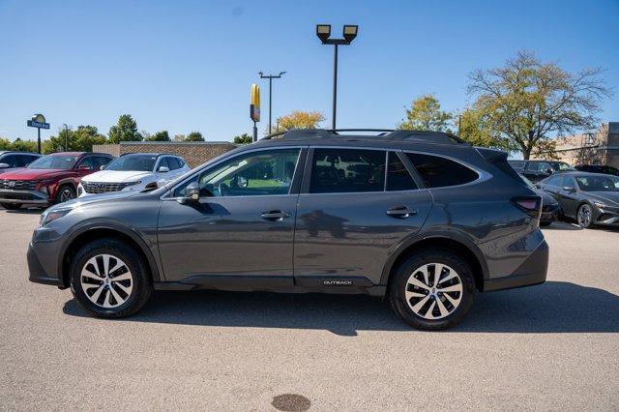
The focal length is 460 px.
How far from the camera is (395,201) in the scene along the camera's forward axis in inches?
170

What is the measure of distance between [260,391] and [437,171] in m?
2.61

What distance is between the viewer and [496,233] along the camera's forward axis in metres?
4.28

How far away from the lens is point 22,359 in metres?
3.57

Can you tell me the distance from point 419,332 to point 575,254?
17.6 ft

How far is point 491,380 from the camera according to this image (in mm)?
3381

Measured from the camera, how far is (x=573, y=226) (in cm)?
1252

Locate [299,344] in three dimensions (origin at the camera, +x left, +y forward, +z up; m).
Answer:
(0.09, 3.96, -1.19)

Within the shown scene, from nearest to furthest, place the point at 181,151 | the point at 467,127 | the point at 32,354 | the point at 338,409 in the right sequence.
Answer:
the point at 338,409
the point at 32,354
the point at 181,151
the point at 467,127

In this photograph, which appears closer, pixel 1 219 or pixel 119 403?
pixel 119 403

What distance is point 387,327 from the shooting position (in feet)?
14.5

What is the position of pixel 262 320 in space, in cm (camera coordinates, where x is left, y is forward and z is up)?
(46, 454, -113)

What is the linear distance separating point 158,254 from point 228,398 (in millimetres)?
1808

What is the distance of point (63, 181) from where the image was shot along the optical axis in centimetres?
1307

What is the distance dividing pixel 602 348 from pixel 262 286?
3045 mm

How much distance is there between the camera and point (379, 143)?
4.57 meters

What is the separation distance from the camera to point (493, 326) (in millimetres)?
4523

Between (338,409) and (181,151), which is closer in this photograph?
(338,409)

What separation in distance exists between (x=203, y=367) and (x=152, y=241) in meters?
1.42

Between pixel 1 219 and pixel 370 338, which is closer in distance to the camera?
pixel 370 338

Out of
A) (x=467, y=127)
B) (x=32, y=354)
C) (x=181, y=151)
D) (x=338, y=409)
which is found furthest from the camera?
(x=467, y=127)

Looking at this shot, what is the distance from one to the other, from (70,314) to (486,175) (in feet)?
14.2

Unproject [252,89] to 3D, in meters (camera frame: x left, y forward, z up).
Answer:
(3.62, 29.45, 7.45)
